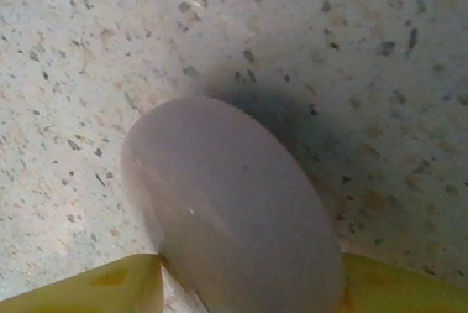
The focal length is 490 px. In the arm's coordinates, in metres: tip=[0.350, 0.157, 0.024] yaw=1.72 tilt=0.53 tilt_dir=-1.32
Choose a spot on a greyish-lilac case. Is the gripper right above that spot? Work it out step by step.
Greyish-lilac case: pixel (234, 222)
Where the gripper would land: (242, 276)
Gap right in the picture ≈ 0.006 m
Gap up in the picture ≈ 0.027 m
Picture right, in the arm's axes = (cos(yaw), sin(yaw)) = (cos(1.72), sin(1.72)) = (-0.149, 0.989)
Picture up, in the arm's axes = (-sin(yaw), cos(yaw)) = (-0.989, -0.149)
Move = gap right × picture right + gap up × picture up = 0.006 × (-0.149, 0.989) + 0.027 × (-0.989, -0.149) = (-0.028, 0.002) m
New position = tip + move = (0.350, 0.157) + (-0.028, 0.002) = (0.322, 0.159) m
Length of the move = √((-0.028)² + 0.002²) = 0.028 m
Lined up (within 0.02 m)? 0.028 ≥ 0.02, so no
